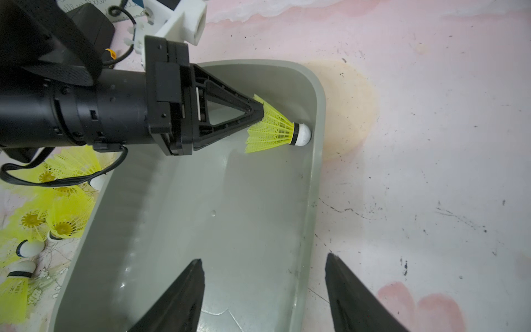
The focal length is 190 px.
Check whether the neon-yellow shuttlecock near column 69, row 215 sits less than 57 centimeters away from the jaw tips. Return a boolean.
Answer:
True
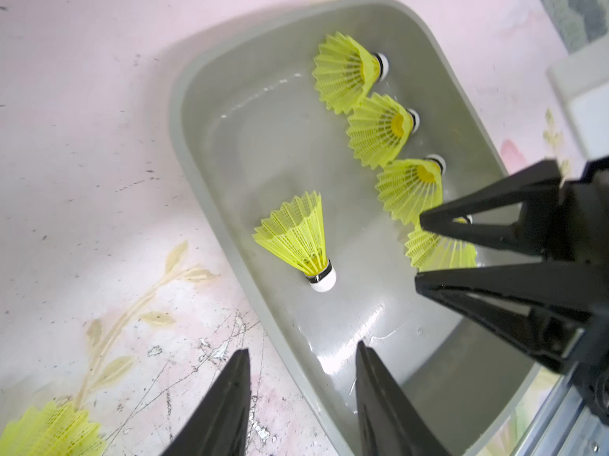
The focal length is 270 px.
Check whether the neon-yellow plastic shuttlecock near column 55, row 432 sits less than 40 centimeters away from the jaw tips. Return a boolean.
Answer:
True
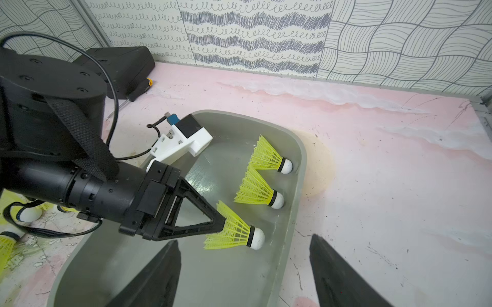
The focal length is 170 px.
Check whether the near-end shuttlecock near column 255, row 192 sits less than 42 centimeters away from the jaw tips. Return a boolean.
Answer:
True
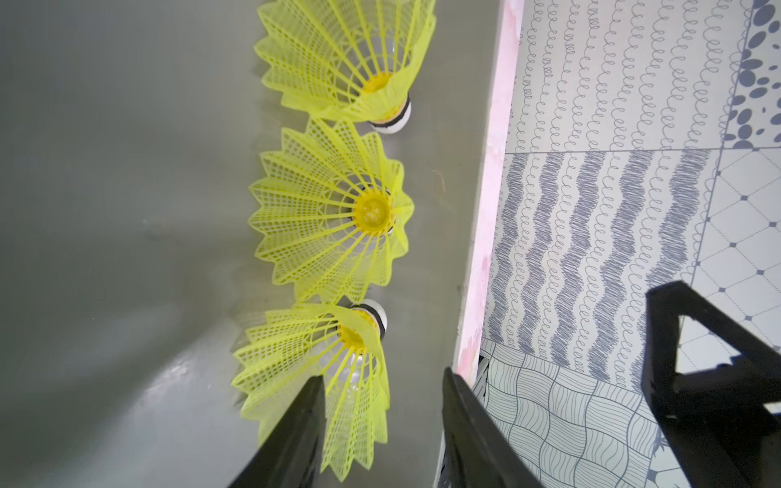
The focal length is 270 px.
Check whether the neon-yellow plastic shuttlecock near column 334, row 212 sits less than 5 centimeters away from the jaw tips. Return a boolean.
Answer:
False
